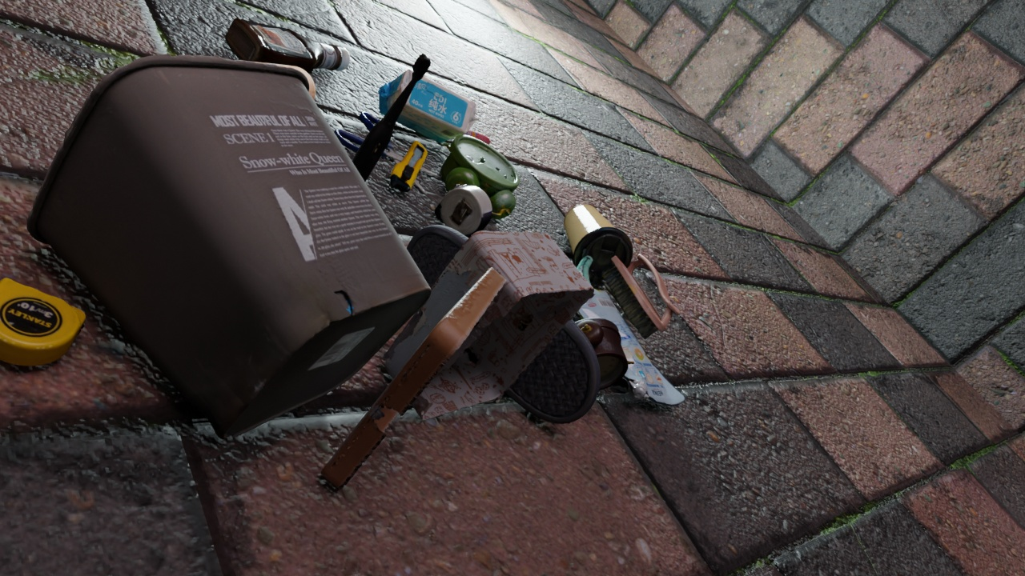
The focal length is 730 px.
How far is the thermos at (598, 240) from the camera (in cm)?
114.3
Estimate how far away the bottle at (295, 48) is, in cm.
104.7
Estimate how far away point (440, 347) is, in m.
0.581
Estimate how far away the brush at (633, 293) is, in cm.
103.8
